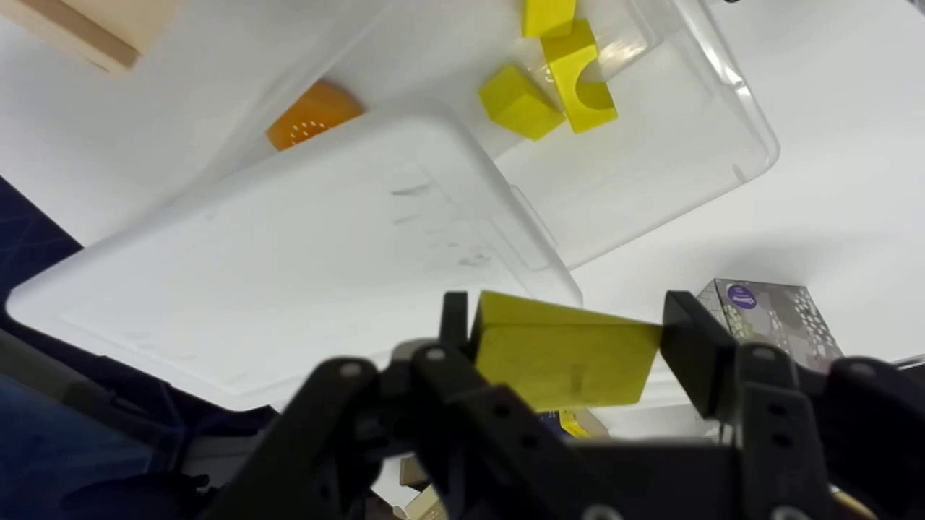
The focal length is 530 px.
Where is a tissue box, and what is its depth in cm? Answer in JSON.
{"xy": [773, 322], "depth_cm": 53.8}
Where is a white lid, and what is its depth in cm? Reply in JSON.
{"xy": [290, 266], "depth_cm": 31.0}
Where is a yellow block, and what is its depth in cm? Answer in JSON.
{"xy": [564, 365], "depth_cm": 16.2}
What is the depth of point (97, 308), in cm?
32.3
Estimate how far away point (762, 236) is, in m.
0.51
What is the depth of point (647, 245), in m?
0.52
